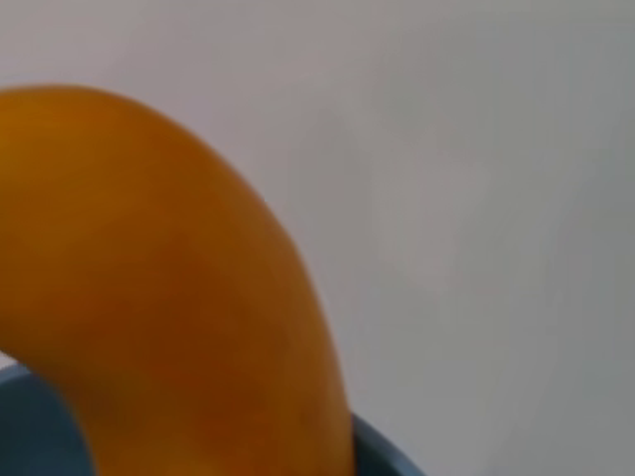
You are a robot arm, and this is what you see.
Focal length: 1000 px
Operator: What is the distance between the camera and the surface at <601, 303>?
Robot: I'd say 27.0 centimeters.
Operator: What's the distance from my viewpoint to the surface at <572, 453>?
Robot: Approximately 25.3 centimeters.
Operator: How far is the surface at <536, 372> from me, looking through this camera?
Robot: Roughly 26.6 centimeters from the viewpoint.
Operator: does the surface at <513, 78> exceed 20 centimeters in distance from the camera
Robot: yes
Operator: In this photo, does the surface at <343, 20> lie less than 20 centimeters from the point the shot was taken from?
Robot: no
